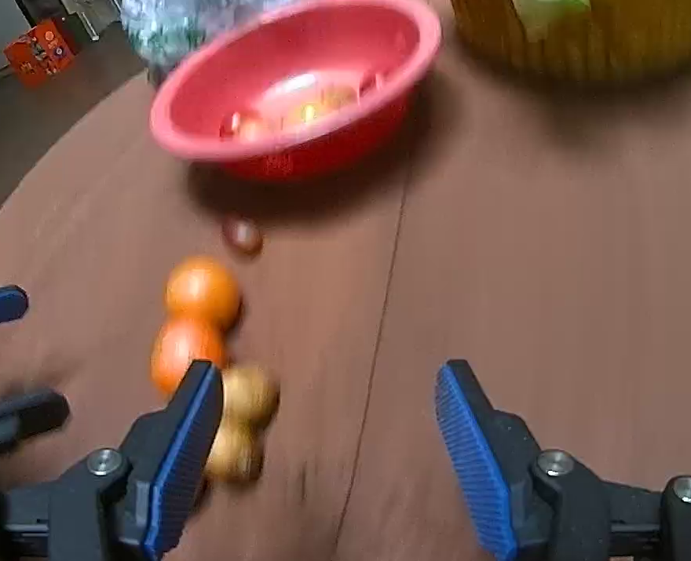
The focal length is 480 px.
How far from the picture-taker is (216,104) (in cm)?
33.4

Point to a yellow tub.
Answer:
(578, 16)

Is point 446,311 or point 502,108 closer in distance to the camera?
point 446,311

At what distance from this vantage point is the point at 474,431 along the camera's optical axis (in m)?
0.090

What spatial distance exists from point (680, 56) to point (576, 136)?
0.121 meters

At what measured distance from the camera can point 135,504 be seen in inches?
2.75

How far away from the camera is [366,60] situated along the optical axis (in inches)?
13.31

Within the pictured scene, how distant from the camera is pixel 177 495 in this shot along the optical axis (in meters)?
0.079

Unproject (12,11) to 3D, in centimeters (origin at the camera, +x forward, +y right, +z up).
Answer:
(238.5, -234.2, 185.9)

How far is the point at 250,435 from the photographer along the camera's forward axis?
0.610 ft

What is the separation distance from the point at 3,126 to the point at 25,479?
2.757m

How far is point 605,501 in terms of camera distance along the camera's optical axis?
0.217ft

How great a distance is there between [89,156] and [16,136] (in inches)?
84.57

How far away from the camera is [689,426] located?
14.8 centimetres

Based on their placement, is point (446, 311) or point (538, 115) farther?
point (538, 115)

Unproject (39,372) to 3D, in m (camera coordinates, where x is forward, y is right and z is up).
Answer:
(0.257, -0.192, -0.061)

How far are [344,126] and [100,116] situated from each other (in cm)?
36.4

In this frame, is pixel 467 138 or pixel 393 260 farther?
pixel 467 138
